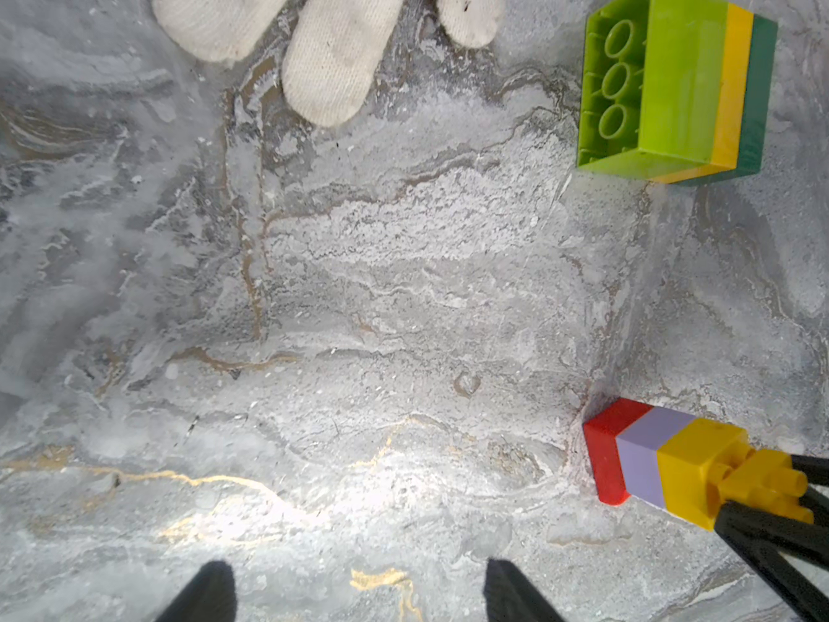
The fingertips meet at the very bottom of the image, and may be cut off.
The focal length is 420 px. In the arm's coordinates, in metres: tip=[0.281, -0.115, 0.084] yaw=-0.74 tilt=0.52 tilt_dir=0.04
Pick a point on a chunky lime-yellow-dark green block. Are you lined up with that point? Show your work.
Chunky lime-yellow-dark green block: pixel (678, 88)
Going straight down, the gripper lands at: (290, 468)
Offset right in the picture ≈ 0.163 m
Offset up in the picture ≈ 0.146 m
Picture right, in the arm's axes = (cos(yaw), sin(yaw)) = (cos(-0.74), sin(-0.74)) = (0.738, -0.674)
Picture up, in the arm's axes = (-sin(yaw), cos(yaw)) = (0.674, 0.738)
Move = offset right × picture right + offset up × picture up = 0.163 × (0.738, -0.674) + 0.146 × (0.674, 0.738) = (0.219, -0.002) m
Target = tip + move = (0.281, -0.115) + (0.219, -0.002) = (0.500, -0.117) m
Distance to move = √(0.219² + (-0.002)²) = 0.219 m
Lined up (within 0.02 m)? 0.219 ≥ 0.02, so no
